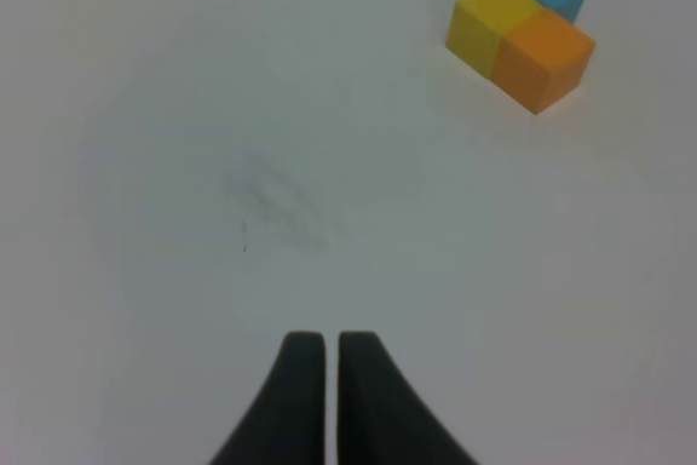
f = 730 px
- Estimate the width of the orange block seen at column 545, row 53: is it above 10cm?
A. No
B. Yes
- A
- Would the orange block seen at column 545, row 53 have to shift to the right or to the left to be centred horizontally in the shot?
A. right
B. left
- B
